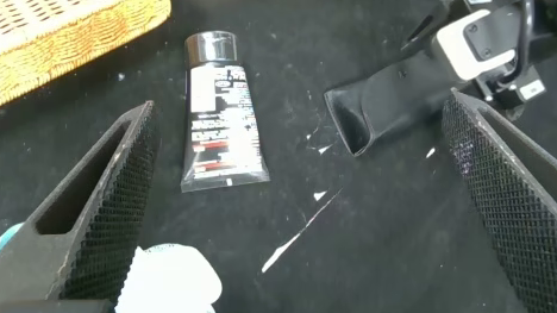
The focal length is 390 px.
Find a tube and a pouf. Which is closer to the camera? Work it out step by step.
Tube: pixel (220, 130), depth ≈ 31.6 cm
Pouf: pixel (164, 285), depth ≈ 21.0 cm
Depths: 21.0 < 31.6
Answer: pouf
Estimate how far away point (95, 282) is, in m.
0.079
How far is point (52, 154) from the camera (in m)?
0.287
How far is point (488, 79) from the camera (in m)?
0.280
